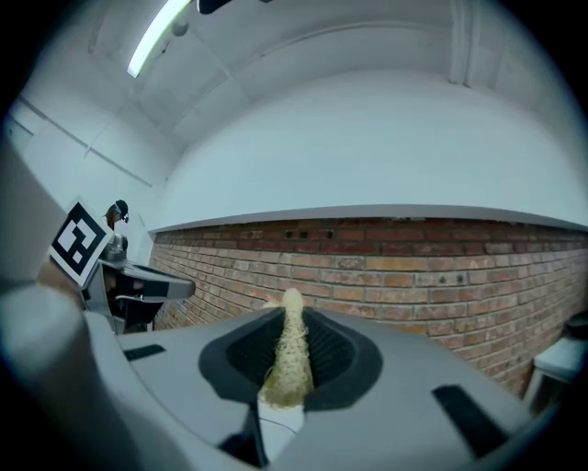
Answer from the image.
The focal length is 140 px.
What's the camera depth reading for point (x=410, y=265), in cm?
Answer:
~42 cm
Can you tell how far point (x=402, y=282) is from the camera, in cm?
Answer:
~41 cm
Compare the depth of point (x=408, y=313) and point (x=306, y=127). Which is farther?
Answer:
point (x=306, y=127)
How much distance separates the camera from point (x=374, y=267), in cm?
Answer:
~47 cm
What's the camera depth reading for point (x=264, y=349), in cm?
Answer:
~7 cm
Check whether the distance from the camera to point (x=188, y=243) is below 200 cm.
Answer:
yes
